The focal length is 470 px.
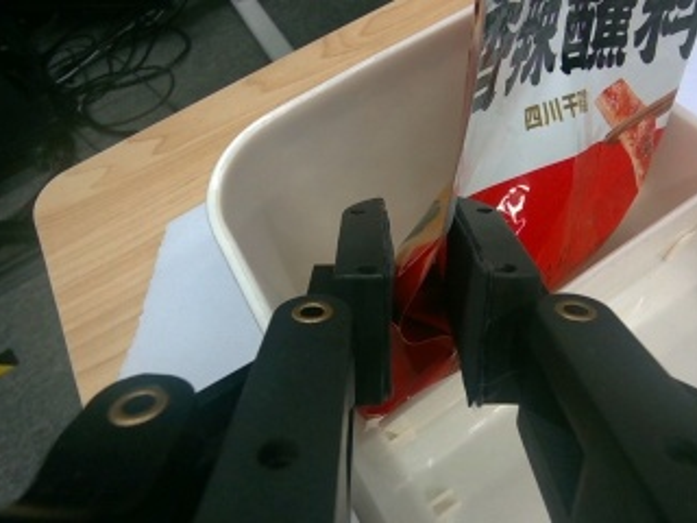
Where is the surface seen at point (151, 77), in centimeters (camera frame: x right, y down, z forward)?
(-55.7, -52.4, 139.2)

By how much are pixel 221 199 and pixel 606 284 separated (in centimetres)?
12.4

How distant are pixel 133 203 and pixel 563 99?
0.768 ft

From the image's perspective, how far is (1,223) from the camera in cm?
107.3

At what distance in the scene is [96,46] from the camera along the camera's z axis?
1.50 metres

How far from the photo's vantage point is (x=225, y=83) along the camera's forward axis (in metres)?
1.32

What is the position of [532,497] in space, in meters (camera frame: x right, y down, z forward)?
(0.058, 0.074, 0.143)

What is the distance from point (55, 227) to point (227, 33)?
1344 millimetres

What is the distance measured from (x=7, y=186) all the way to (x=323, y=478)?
1476mm

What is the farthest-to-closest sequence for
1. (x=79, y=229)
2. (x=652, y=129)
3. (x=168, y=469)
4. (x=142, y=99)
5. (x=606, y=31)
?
(x=142, y=99)
(x=79, y=229)
(x=652, y=129)
(x=606, y=31)
(x=168, y=469)

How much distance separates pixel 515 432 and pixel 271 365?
117 millimetres

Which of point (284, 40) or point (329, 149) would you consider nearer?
point (329, 149)

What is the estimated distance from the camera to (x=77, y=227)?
27.3 centimetres

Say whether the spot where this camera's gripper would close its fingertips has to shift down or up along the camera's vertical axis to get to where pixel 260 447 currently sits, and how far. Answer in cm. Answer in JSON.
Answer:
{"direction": "down", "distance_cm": 2.5}

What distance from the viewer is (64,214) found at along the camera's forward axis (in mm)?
280

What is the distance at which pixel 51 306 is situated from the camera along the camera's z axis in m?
1.05

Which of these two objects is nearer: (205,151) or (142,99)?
(205,151)

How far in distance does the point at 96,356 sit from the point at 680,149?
10.08 inches

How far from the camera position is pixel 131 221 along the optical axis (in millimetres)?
267

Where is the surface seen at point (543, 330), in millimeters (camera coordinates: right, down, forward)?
(30, 11, 71)

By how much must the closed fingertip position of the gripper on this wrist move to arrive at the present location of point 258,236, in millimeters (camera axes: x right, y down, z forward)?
(-38, -2, 23)

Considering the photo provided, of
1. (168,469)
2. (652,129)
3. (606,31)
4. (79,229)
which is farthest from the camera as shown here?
(79,229)

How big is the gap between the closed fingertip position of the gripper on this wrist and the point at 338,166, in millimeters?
45

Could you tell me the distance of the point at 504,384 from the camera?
8.3 cm

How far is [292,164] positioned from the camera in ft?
0.44

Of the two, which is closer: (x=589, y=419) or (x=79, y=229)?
(x=589, y=419)

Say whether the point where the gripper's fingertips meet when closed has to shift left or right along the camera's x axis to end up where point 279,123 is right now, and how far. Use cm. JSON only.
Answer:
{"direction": "left", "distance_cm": 3.1}
